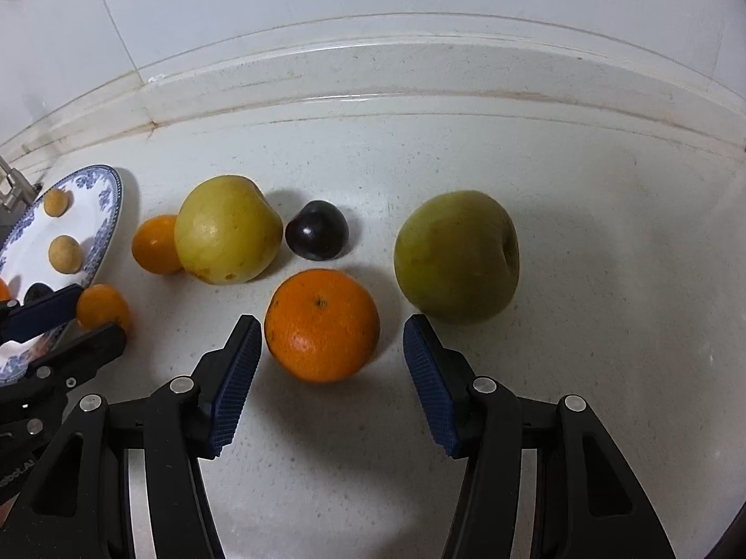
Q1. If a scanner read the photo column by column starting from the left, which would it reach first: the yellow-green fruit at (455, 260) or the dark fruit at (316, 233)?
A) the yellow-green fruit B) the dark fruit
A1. B) the dark fruit

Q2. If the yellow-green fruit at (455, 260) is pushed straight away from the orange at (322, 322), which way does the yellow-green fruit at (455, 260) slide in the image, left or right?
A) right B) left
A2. A) right

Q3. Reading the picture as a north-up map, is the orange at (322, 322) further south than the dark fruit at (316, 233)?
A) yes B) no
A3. A) yes

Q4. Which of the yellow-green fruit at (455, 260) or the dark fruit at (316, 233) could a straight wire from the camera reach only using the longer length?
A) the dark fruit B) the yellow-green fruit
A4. A) the dark fruit

